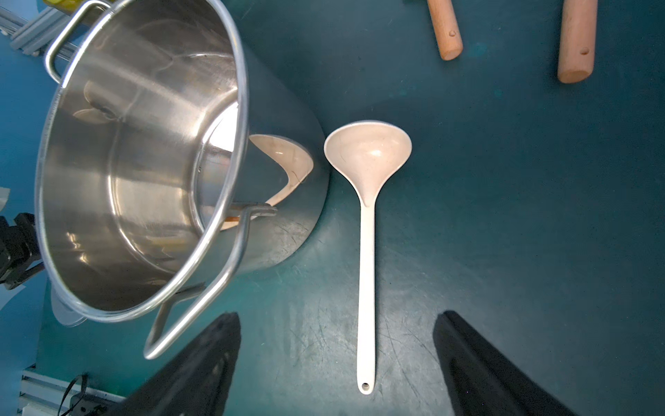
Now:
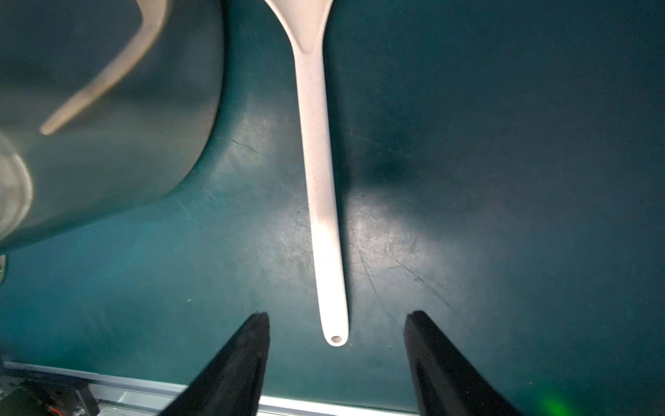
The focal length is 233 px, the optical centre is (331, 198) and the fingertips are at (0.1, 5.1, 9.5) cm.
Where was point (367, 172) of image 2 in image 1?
[393, 270]
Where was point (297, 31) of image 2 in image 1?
[363, 196]
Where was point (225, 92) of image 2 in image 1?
[321, 216]
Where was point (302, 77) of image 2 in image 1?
[363, 216]
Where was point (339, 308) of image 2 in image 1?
[371, 359]
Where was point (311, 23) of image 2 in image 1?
[370, 193]
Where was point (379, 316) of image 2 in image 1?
[396, 372]
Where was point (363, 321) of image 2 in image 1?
[385, 375]
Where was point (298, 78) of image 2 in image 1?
[361, 217]
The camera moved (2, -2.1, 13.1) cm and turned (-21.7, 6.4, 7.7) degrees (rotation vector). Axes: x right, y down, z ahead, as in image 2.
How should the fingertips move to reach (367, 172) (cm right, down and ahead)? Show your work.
In image 1: (393, 270)
Lens distortion: small
Corrected for the turn = (393, 270) rotated by (21.7, -6.4, -7.7) degrees = (367, 172)
Shift in x = 367 - 367 = 0 px, too small to triangulate
Depth by eye: about 15.0 cm
Right of the camera: about 2.3 cm
Down from the camera: about -1.5 cm
From the fingertips = (right, down, depth) - fingertips = (2.3, -1.5, 15.0) - (0.1, 5.1, 9.5) = (2.2, -6.6, 5.5) cm
Between the fingers? no
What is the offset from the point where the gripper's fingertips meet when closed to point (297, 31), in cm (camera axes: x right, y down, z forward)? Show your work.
In image 1: (363, 196)
Lens distortion: small, but non-square pixels can throw off triangulation
Depth by eye: about 13.2 cm
Right of the camera: about -2.0 cm
Down from the camera: about -8.8 cm
From the fingertips = (right, down, depth) - fingertips = (-2.0, -8.8, 13.2) - (0.1, 5.1, 9.5) = (-2.1, -13.9, 3.7) cm
Between the fingers? no
